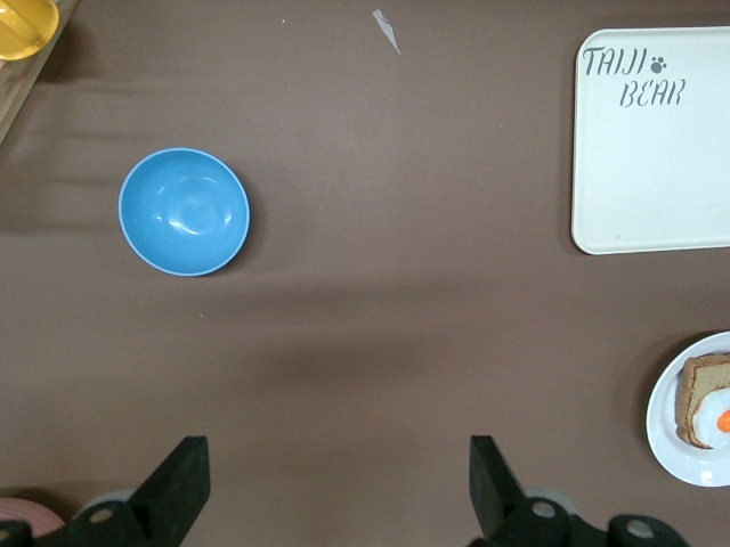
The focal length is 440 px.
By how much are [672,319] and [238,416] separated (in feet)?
1.91

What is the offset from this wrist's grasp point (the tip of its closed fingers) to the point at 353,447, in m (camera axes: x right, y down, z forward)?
(-0.010, 0.159, 0.415)

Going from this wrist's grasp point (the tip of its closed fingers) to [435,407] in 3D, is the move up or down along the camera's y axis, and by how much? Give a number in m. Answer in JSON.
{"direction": "down", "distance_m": 0.107}

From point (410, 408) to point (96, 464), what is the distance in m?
0.41

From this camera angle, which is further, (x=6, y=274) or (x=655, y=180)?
(x=655, y=180)

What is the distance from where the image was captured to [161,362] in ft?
1.77

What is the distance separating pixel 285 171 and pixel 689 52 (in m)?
0.50

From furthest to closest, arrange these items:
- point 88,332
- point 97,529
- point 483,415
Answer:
point 483,415, point 88,332, point 97,529

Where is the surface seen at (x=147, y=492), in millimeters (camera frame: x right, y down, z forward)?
(-58, 57, 115)

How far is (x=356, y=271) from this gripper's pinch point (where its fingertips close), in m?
0.38

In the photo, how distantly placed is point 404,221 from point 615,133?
0.28 m

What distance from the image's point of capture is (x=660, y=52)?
52.0cm

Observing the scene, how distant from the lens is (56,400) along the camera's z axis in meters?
0.54

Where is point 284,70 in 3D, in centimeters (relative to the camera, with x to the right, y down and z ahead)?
(-9.4, -23.4, 49.4)

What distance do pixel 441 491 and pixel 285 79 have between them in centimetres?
56.1

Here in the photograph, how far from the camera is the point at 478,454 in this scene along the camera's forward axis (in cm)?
13.5

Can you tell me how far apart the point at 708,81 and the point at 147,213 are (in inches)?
26.59

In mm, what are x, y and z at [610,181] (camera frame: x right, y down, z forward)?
(300, -120, 543)

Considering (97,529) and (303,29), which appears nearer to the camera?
(97,529)

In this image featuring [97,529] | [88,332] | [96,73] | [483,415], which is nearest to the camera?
[97,529]

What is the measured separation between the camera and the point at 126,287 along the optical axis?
1.710ft

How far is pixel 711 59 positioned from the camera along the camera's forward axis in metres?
0.53

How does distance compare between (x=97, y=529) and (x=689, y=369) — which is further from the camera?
(x=689, y=369)

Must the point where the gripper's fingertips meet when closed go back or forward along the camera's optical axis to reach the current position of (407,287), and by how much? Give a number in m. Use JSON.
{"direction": "forward", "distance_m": 0.383}

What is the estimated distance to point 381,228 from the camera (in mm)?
533

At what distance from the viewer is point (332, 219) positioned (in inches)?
20.72

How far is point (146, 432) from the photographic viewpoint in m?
0.55
